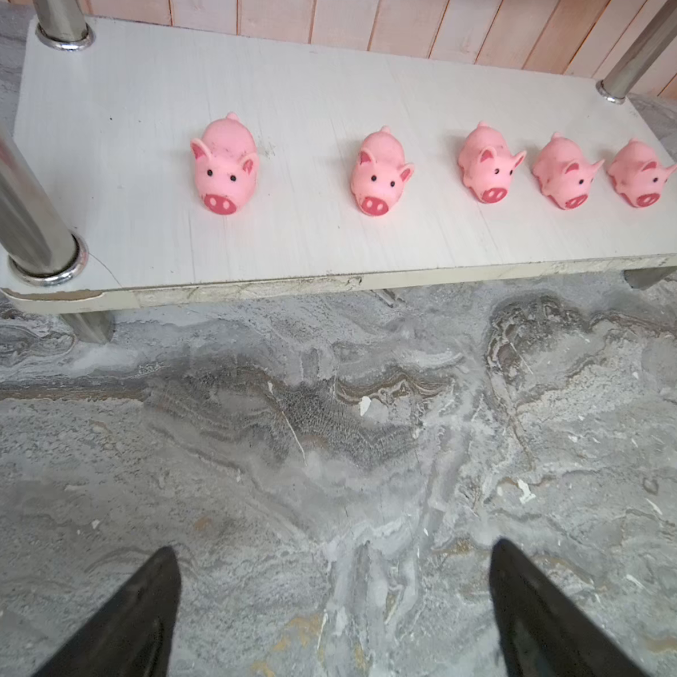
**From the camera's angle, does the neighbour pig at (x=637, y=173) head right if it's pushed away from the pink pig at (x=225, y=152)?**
yes

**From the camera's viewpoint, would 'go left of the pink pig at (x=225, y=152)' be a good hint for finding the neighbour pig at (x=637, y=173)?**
no

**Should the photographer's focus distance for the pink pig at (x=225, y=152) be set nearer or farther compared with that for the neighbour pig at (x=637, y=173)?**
nearer

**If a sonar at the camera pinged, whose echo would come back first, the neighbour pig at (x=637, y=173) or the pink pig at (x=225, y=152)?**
the pink pig

